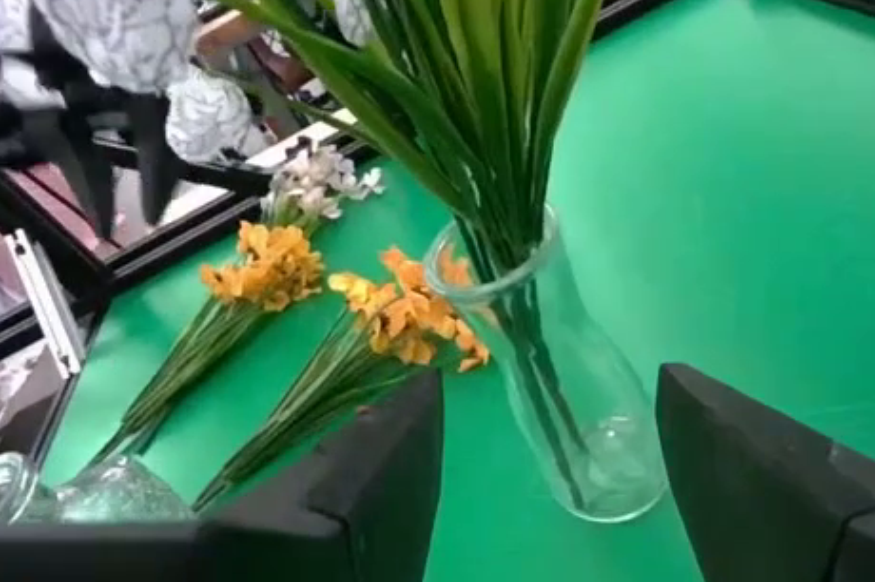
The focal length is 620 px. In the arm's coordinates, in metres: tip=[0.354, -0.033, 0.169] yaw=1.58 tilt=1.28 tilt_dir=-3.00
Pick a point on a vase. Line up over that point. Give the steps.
Vase: pixel (116, 493)
Spot straight below the gripper: below the image
Gap right in the image ~ -0.223 m
Gap up in the image ~ 0.079 m
Image right, in the arm's axes = (cos(yaw), sin(yaw)) = (cos(1.58), sin(1.58)) = (-0.009, 1.000)
Image up, in the arm's axes = (-sin(yaw), cos(yaw)) = (-1.000, -0.009)
Move = gap right * image right + gap up * image up = -0.223 * (-0.009, 1.000) + 0.079 * (-1.000, -0.009) = (-0.077, -0.224) m
New position = tip + move = (0.354, -0.033) + (-0.077, -0.224) = (0.277, -0.257) m
Length of the move = sqrt((-0.077)**2 + (-0.224)**2) = 0.237 m
Lined up before moving (within 0.02 m)? 0.237 >= 0.02, so no
